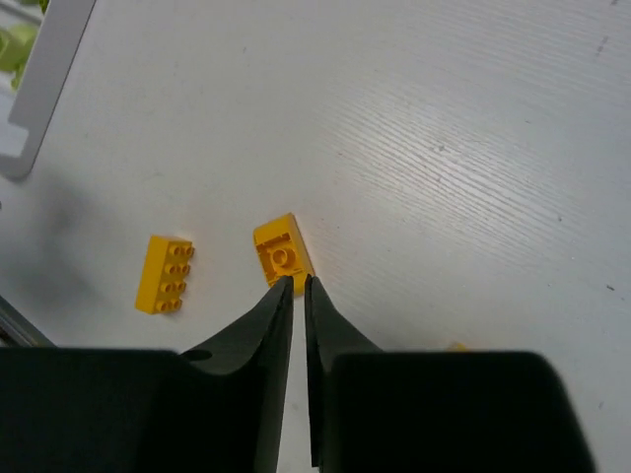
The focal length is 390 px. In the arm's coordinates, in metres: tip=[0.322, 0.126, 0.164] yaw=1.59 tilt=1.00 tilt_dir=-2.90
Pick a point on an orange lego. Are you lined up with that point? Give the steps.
Orange lego: pixel (279, 243)
Spot straight below the gripper: (370, 279)
Gap right in the image ≈ -0.068 m
Gap up in the image ≈ 0.026 m
Image right, in the arm's axes = (cos(yaw), sin(yaw)) = (cos(1.59), sin(1.59)) = (-0.019, 1.000)
Image up, in the arm's axes = (-sin(yaw), cos(yaw)) = (-1.000, -0.019)
Move = gap right · image right + gap up · image up = -0.068 · (-0.019, 1.000) + 0.026 · (-1.000, -0.019) = (-0.025, -0.068) m
Goal = tip + move = (0.322, 0.126) + (-0.025, -0.068) = (0.297, 0.058) m
Distance to move = √((-0.025)² + (-0.068)²) = 0.072 m
Lined up (within 0.02 m)? 0.072 ≥ 0.02, so no
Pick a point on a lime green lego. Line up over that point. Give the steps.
Lime green lego: pixel (18, 38)
Spot straight below the gripper: (370, 279)
Gap right in the image ≈ -0.355 m
Gap up in the image ≈ 0.239 m
Image right, in the arm's axes = (cos(yaw), sin(yaw)) = (cos(1.59), sin(1.59)) = (-0.019, 1.000)
Image up, in the arm's axes = (-sin(yaw), cos(yaw)) = (-1.000, -0.019)
Move = gap right · image right + gap up · image up = -0.355 · (-0.019, 1.000) + 0.239 · (-1.000, -0.019) = (-0.232, -0.360) m
Goal = tip + move = (0.322, 0.126) + (-0.232, -0.360) = (0.090, -0.234) m
Distance to move = √((-0.232)² + (-0.360)²) = 0.428 m
Already lined up (within 0.02 m)? 0.428 ≥ 0.02, so no
